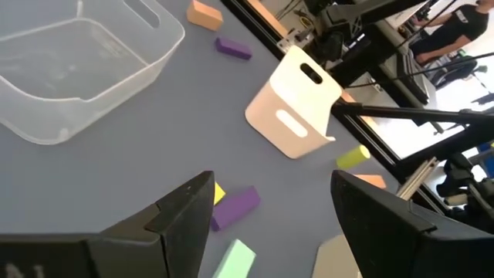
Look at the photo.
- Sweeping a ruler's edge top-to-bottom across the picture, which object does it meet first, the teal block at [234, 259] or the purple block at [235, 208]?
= the purple block
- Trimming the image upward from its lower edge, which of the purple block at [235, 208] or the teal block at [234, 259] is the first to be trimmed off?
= the teal block
